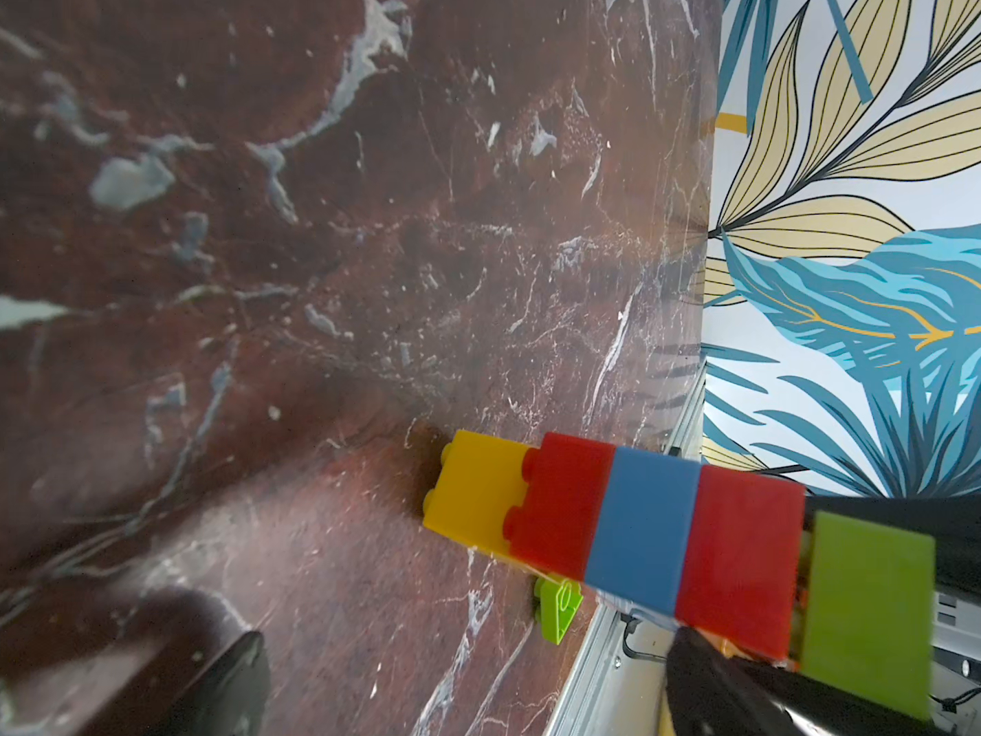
Is the lime-green brick located at 865,652 positioned less than 10 cm from the arm's fingertips?
A: No
B: Yes
=> B
